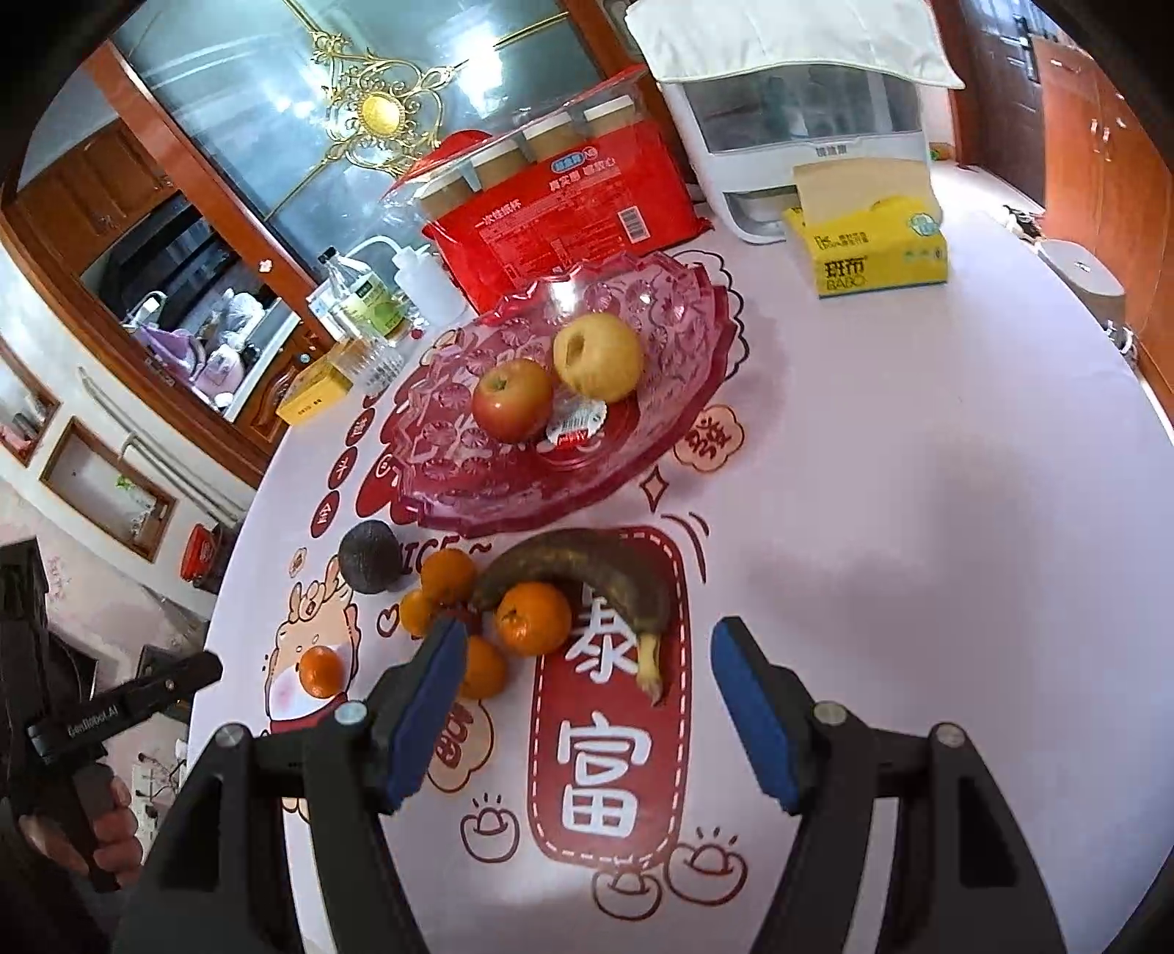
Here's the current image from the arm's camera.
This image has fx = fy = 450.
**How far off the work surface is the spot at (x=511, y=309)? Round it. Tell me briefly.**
The spot at (x=511, y=309) is 2 in above the work surface.

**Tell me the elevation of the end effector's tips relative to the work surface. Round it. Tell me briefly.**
To bring its tips level with the work surface, the hand must descend 5 in.

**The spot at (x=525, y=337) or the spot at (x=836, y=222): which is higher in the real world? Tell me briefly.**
Of the spot at (x=525, y=337) and the spot at (x=836, y=222), the spot at (x=836, y=222) is higher.

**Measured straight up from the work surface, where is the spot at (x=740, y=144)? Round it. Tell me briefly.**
The spot at (x=740, y=144) is 5 in above the work surface.

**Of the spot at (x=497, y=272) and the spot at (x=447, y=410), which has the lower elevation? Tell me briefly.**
The one that's lower is the spot at (x=447, y=410).

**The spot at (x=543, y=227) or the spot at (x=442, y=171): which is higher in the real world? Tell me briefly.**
The one that's higher is the spot at (x=442, y=171).

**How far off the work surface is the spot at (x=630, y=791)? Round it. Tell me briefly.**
Relative to the work surface, the height of the spot at (x=630, y=791) is 0 in.

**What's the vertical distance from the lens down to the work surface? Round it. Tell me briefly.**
The camera is 9 in above the work surface.

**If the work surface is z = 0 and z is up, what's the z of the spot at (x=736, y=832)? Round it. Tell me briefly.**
Measured up from the work surface, the spot at (x=736, y=832) is at 0 in.

